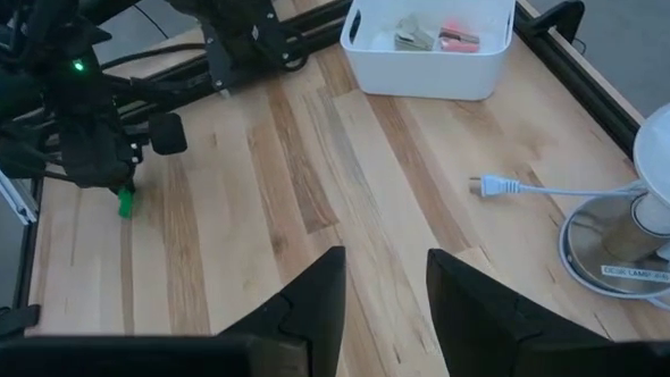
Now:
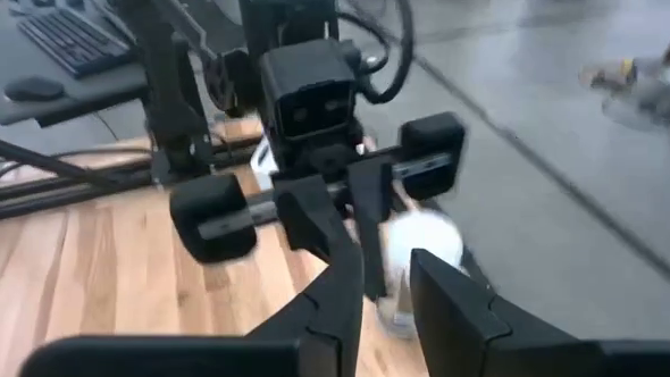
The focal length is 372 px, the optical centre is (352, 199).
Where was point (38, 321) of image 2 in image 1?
[122, 280]
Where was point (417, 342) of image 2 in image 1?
[641, 301]
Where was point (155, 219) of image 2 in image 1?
[226, 135]
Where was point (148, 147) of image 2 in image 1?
[202, 40]
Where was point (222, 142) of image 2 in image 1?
[291, 17]
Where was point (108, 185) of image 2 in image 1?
[163, 98]
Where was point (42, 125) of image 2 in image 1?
hidden
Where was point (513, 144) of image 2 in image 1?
out of view
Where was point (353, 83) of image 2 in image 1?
moved
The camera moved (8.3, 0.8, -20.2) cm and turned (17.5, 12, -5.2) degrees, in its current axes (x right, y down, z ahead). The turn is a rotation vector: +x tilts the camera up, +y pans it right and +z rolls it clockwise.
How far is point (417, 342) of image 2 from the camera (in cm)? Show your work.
Same point in image 1: (641, 301)
Lens distortion: small
Corrected for the turn = (641, 301) rotated by (-17.5, -12, 5.2) degrees = (547, 439)
Parallax in x = 547 − 417 = 130 px
Pixels from centre = 547 − 352 = 195 px
Depth = (focal length × move right − pixels from centre × move ahead) / parallax = (372 × 8.3 − 195 × (-20.2)) / 130 = (3087.6 − (-3939)) / 130 = 7026.6 / 130 = 54.1 cm
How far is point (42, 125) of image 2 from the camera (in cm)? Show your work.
Same point in image 1: hidden, so can't triangulate
Estimated depth ≈ 85.4 cm
